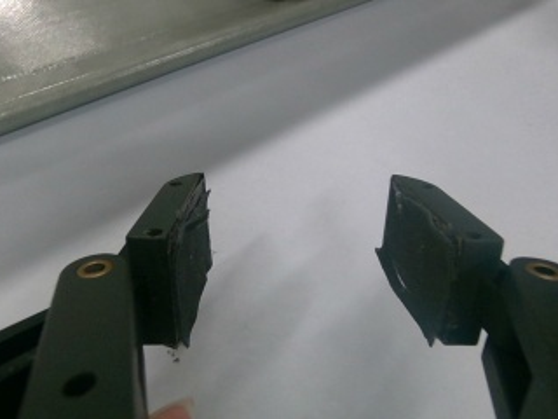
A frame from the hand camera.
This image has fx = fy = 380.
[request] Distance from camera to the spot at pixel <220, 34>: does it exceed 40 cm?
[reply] No.
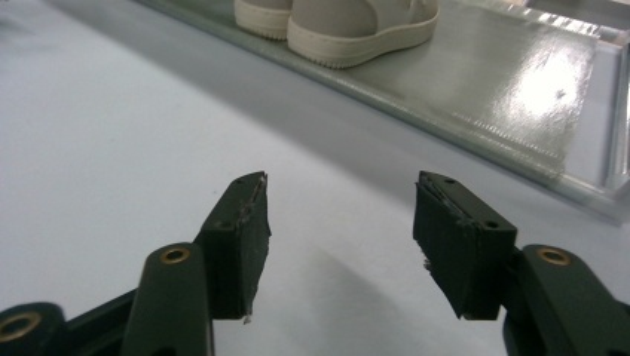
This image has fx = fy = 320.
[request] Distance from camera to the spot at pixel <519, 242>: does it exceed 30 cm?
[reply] No.
